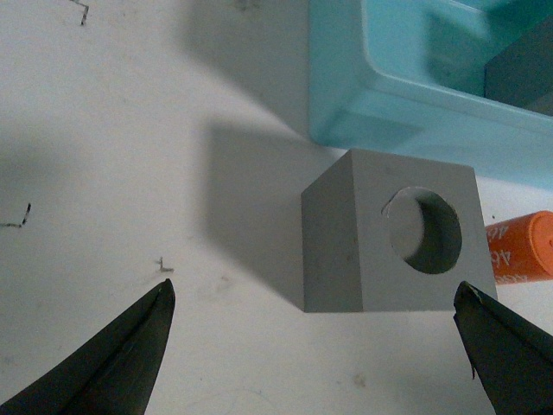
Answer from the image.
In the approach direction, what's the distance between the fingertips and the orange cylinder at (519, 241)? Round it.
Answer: Roughly 10 centimeters.
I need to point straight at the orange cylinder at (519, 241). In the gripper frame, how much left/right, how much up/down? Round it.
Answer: 15 centimeters to the right and 6 centimeters down.
